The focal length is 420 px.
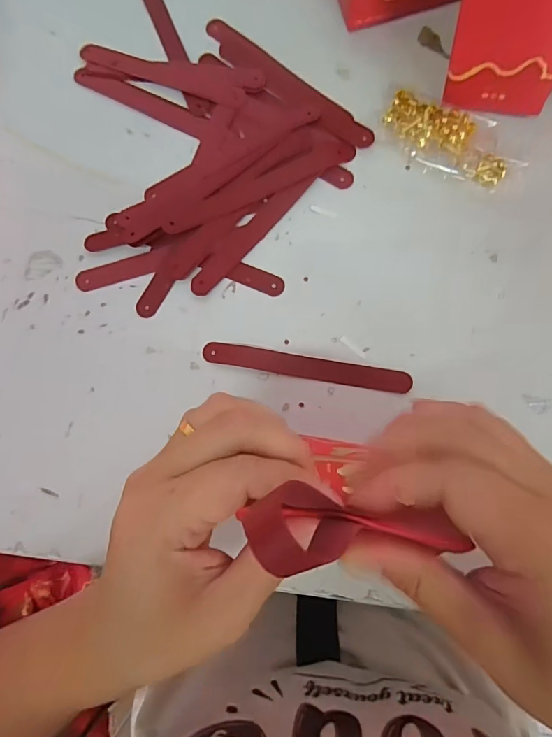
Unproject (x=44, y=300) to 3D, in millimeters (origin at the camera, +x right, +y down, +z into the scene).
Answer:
(-158, -47, 290)

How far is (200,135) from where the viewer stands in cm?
29.6

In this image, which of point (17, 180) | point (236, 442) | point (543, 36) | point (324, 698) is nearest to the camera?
point (236, 442)

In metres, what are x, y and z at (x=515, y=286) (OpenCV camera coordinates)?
(0.150, -0.051, 0.266)

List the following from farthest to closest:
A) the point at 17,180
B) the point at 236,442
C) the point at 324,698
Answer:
the point at 17,180 > the point at 324,698 > the point at 236,442

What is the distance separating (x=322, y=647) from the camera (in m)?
0.31

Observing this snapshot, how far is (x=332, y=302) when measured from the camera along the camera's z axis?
0.894ft

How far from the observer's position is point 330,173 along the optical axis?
28.4cm

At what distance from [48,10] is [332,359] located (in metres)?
0.33

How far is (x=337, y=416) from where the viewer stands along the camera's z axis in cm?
26.2

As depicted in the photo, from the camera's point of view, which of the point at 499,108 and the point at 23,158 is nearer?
the point at 499,108

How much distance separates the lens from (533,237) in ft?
0.87

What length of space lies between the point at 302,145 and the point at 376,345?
144 mm

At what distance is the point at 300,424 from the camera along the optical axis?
26.3 centimetres

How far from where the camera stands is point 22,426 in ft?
0.91

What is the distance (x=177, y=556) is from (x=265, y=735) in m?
0.15

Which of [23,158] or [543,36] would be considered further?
[23,158]

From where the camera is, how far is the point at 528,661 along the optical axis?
12.8 centimetres

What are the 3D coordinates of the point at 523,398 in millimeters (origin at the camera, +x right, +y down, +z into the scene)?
(150, 18, 257)

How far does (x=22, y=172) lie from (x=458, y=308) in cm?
31.8

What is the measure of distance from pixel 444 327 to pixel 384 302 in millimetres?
40

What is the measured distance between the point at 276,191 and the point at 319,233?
0.04 meters
